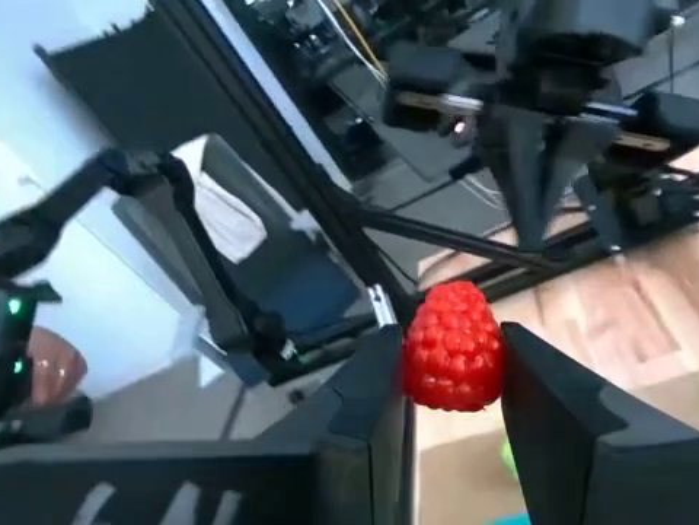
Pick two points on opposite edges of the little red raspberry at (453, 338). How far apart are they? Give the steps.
Physical span ≈ 2.8 cm
Edges: (453, 280), (453, 410)
Span in pixels = 410 - 280 = 130 px
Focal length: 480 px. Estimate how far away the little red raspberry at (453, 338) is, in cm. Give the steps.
Distance = focal length · physical span / span in pixels = 480 · 2.8 / 130 = 10.3 cm
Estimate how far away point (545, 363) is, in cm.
8.3
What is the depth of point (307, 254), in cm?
187.6
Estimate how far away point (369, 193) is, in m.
3.529
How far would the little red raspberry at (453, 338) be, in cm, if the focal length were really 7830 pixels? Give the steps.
Distance = focal length · physical span / span in pixels = 7830 · 2.8 / 130 = 168.6 cm
